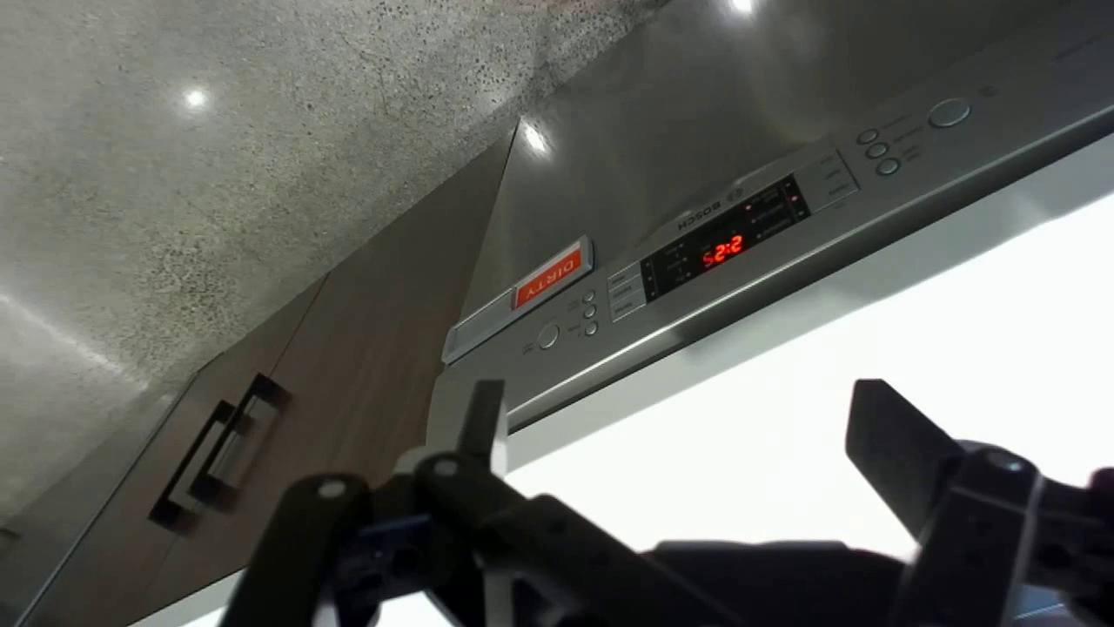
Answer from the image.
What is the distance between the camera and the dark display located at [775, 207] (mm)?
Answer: 411 mm
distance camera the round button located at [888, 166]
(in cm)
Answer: 36.9 cm
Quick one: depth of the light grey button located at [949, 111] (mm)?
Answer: 363 mm
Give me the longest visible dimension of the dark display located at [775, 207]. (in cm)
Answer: 12.0 cm
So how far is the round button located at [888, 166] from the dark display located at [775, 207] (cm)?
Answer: 6.8 cm
